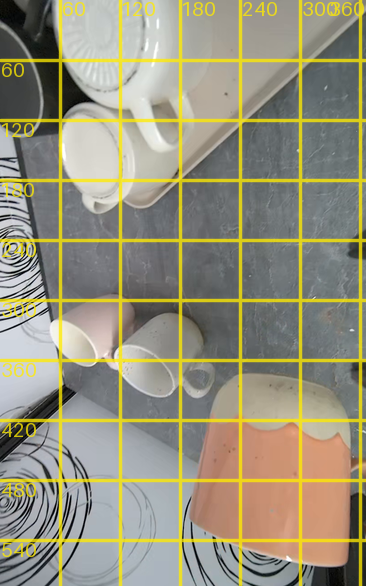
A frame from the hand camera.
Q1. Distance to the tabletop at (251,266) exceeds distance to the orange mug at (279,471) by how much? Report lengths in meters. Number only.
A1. 0.196

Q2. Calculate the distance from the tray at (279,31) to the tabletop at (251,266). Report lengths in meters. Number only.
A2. 0.202

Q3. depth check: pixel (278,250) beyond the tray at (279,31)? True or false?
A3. True.

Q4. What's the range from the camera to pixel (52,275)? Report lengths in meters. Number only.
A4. 0.552

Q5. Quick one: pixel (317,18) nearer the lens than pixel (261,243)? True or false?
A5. True.

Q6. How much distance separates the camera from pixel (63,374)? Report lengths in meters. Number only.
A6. 0.740

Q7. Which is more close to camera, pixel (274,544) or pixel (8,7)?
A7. pixel (274,544)

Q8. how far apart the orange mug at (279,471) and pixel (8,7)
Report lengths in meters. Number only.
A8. 0.402

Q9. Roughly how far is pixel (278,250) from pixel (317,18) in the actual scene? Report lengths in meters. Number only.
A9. 0.183

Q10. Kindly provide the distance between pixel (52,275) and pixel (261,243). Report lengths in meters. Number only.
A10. 0.372

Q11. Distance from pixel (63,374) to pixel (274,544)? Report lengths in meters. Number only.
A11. 0.682

